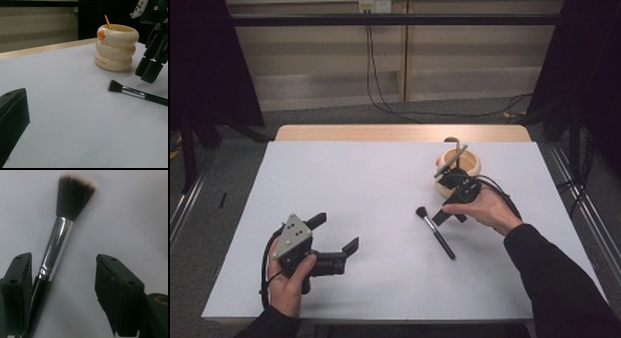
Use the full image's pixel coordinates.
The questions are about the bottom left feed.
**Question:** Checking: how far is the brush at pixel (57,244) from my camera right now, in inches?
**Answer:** approx. 5.1 inches

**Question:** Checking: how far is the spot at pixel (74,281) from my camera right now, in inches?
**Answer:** approx. 5.5 inches

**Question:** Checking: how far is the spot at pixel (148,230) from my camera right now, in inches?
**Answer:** approx. 5.4 inches

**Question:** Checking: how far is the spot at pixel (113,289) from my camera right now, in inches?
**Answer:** approx. 3.1 inches

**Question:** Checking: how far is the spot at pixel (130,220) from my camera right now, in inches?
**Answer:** approx. 5.4 inches

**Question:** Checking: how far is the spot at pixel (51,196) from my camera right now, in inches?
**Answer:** approx. 5.5 inches

